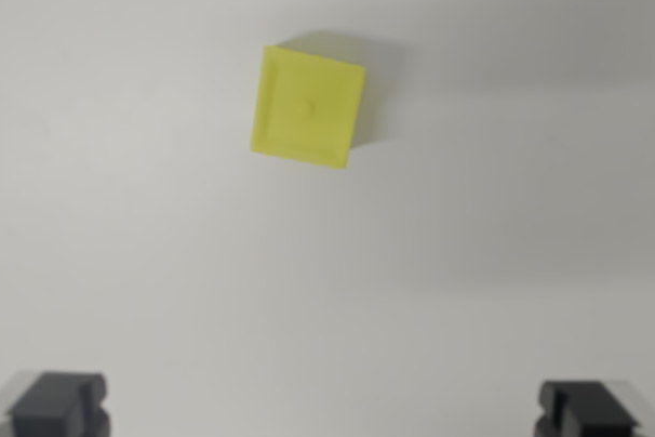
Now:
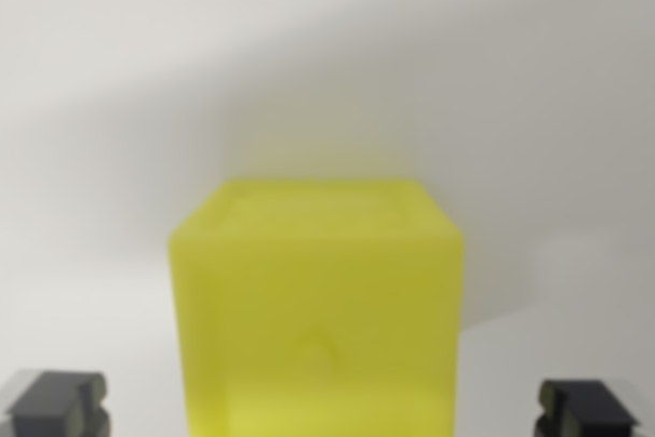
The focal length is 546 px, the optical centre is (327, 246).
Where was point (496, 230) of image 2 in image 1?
[387, 99]
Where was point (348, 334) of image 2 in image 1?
[316, 100]
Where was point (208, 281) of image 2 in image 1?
[273, 67]
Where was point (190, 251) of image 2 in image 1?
[270, 54]
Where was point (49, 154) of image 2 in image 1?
[200, 17]
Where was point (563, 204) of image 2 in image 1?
[417, 94]
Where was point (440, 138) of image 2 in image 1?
[370, 51]
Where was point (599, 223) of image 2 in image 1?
[431, 106]
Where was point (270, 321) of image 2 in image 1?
[290, 88]
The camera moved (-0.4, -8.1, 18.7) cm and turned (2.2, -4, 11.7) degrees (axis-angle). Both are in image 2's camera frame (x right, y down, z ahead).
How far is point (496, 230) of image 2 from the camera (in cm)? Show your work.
Match in image 1: (387, 99)
Lens distortion: small
With the camera's turn undone = (387, 99) rotated by (-2.2, 4, -11.7) degrees = (396, 107)
Parallax in y = 107 − 230 = -123 px
Pixels from centre = 107 − 246 = -139 px
Depth = (focal length × move down − pixels from centre × move ahead) ÷ parallax = (546 × (-8.1) − (-139) × 18.7) ÷ (-123) = (-4422.6 − (-2599.3)) ÷ (-123) = -1823.3 ÷ (-123) = 14.8 cm
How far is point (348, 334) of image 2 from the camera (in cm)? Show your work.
Match in image 1: (316, 100)
Lens distortion: small
With the camera's turn undone = (316, 100) rotated by (-2.2, 4, -11.7) degrees = (327, 124)
Parallax in y = 124 − 334 = -210 px
Pixels from centre = 124 − 246 = -122 px
Depth = (focal length × move down − pixels from centre × move ahead) ÷ parallax = (546 × (-8.1) − (-122) × 18.7) ÷ (-210) = (-4422.6 − (-2281.4)) ÷ (-210) = -2141.2 ÷ (-210) = 10.2 cm
